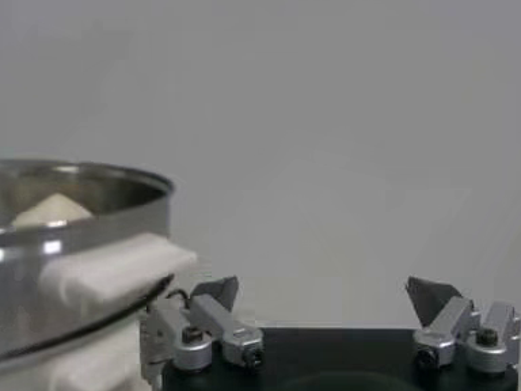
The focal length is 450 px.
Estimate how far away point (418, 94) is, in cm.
51.5
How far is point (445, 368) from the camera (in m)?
0.146
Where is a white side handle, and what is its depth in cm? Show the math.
Location: (106, 273)
Endpoints: (47, 293), (183, 248)
Size in the image = sqrt((183 - 47)^2 + (293 - 248)^2) = 143 px
True size ≈ 8.5 cm
Depth = focal length * true size / size in the image = 450 * 8.5 / 143 = 26.7 cm
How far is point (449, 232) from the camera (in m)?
0.517
